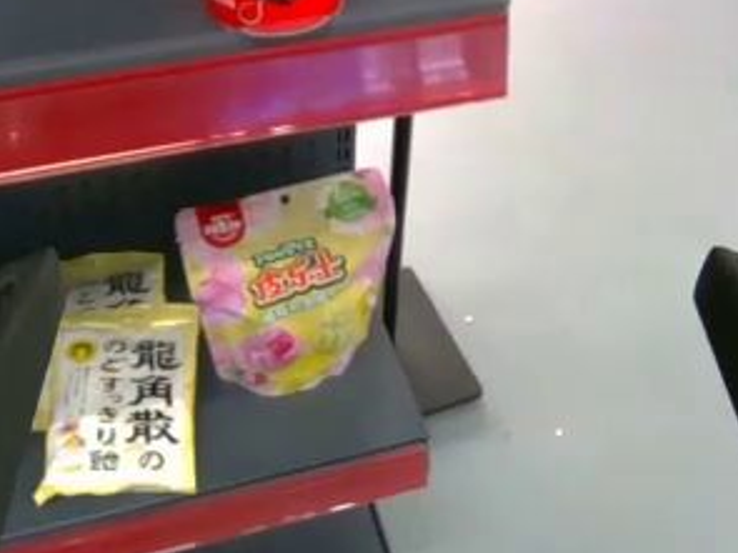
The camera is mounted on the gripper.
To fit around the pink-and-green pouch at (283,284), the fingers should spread 0.16 meters.
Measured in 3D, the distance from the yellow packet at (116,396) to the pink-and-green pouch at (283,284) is 0.19 meters.
